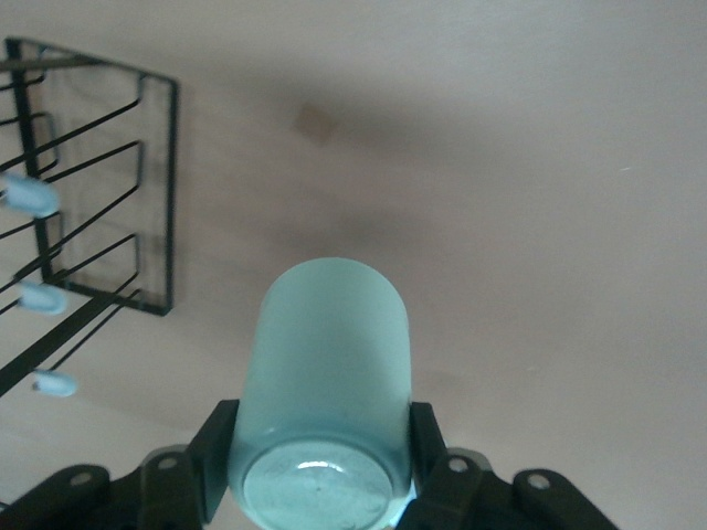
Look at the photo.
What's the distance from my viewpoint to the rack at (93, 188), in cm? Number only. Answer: 38.0
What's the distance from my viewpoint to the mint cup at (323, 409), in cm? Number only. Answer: 12.1
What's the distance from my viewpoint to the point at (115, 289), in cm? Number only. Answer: 43.2
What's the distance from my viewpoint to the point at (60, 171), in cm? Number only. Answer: 37.6
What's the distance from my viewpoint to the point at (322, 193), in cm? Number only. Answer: 35.8
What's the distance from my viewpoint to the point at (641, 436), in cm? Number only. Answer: 44.0
